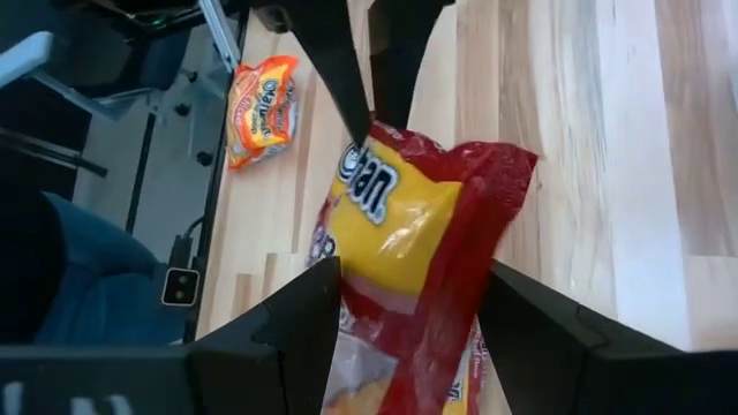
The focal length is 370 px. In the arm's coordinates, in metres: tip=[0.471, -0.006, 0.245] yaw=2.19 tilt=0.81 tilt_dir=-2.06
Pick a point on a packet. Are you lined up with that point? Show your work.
Packet: pixel (421, 249)
Spot straight below the gripper: (408, 272)
Offset right in the image ≈ 0.010 m
Offset up in the image ≈ 0.002 m
Image right, in the arm's axes = (cos(yaw), sin(yaw)) = (cos(2.19), sin(2.19)) = (-0.580, 0.814)
Image up, in the arm's axes = (-sin(yaw), cos(yaw)) = (-0.814, -0.580)
Move = offset right × image right + offset up × image up = 0.010 × (-0.580, 0.814) + 0.002 × (-0.814, -0.580) = (-0.007, 0.007) m
Goal = tip + move = (0.471, -0.006) + (-0.007, 0.007) = (0.464, 0.001) m
Distance to move = √((-0.007)² + 0.007²) = 0.010 m
Lined up (within 0.02 m)? 0.010 < 0.02, so yes
